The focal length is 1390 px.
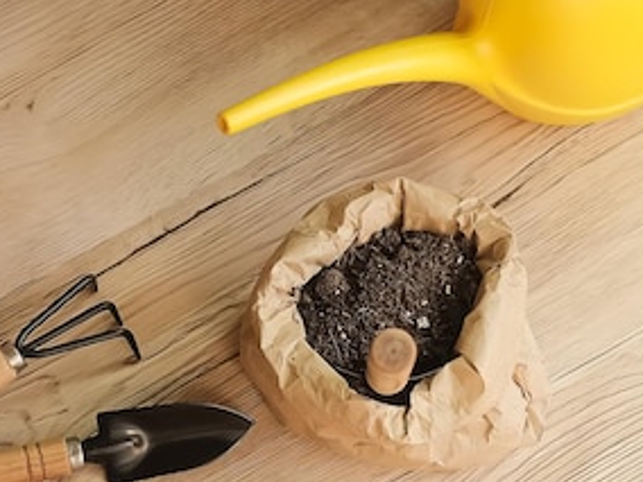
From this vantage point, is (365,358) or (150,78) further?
(150,78)

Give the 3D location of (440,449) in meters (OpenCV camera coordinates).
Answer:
(0.07, 0.11, 0.77)

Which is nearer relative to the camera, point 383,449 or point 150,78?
point 383,449

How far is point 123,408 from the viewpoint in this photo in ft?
2.73

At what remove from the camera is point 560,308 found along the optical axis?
88 centimetres

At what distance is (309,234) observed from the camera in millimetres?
799

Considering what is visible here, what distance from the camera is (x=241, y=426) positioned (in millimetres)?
815

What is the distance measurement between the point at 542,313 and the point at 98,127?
0.31m

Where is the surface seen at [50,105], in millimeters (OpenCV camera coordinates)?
(-177, -89, 903)

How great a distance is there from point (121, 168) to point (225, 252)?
0.29ft

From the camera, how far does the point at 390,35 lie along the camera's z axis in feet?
3.10

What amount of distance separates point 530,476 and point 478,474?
0.03m

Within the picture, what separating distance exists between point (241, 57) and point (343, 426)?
0.28 meters

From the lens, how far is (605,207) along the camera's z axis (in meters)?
0.91

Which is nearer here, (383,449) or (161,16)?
(383,449)

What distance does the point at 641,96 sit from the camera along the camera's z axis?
91 centimetres

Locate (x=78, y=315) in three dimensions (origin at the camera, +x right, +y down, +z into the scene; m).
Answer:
(-0.15, 0.05, 0.84)

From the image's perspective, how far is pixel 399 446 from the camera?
76 cm

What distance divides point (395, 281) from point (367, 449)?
95 mm

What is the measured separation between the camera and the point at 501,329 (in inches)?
30.3

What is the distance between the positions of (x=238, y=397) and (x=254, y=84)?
21 centimetres
